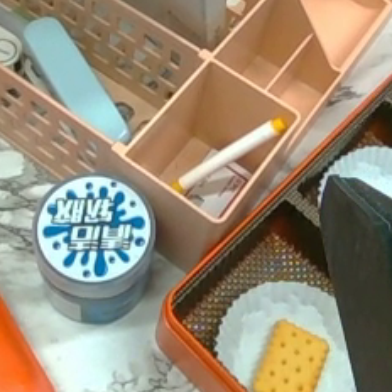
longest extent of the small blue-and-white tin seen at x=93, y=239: 3 inches
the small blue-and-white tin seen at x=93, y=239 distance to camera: 13 inches
